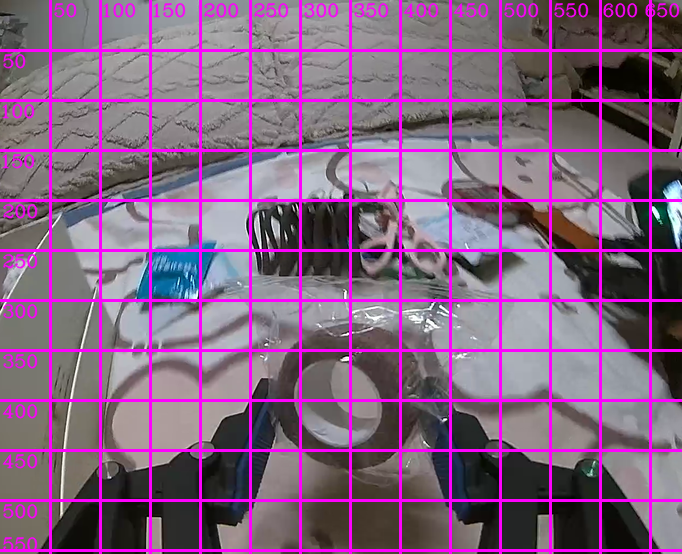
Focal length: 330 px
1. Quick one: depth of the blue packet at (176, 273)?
about 255 millimetres
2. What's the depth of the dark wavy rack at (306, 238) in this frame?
about 262 millimetres
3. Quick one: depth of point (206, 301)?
about 258 millimetres
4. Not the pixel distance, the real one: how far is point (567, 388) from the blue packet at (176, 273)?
about 306 millimetres
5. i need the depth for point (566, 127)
about 757 millimetres
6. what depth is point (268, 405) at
about 98 millimetres
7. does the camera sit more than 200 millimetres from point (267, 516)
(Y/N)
N
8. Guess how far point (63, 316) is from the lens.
about 158 millimetres
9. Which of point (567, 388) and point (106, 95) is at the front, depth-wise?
point (567, 388)
